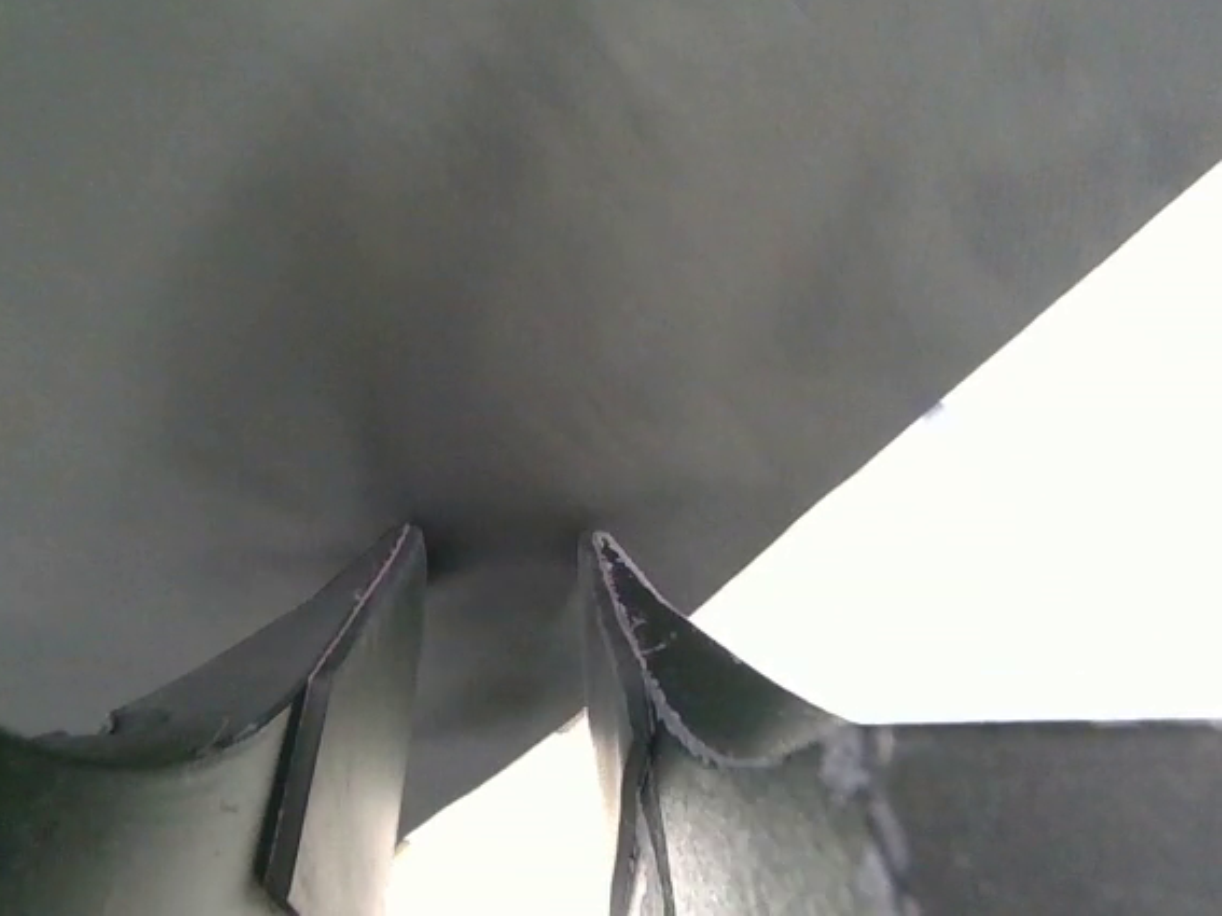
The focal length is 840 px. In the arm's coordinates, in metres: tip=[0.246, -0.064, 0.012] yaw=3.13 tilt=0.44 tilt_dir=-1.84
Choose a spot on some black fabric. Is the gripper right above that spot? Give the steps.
Black fabric: pixel (289, 220)
Where the gripper would land: (497, 527)
Gap right in the picture ~ -0.031 m
Gap up in the picture ~ 0.057 m
Picture right, in the arm's axes = (cos(yaw), sin(yaw)) = (cos(3.13), sin(3.13)) = (-1.000, 0.012)
Picture up, in the arm's axes = (-sin(yaw), cos(yaw)) = (-0.012, -1.000)
Move = gap right * picture right + gap up * picture up = -0.031 * (-1.000, 0.012) + 0.057 * (-0.012, -1.000) = (0.030, -0.057) m
Target = tip + move = (0.246, -0.064) + (0.030, -0.057) = (0.276, -0.121) m
Length of the move = sqrt(0.030**2 + (-0.057)**2) = 0.064 m
Lined up (within 0.02 m)? 0.064 >= 0.02, so no
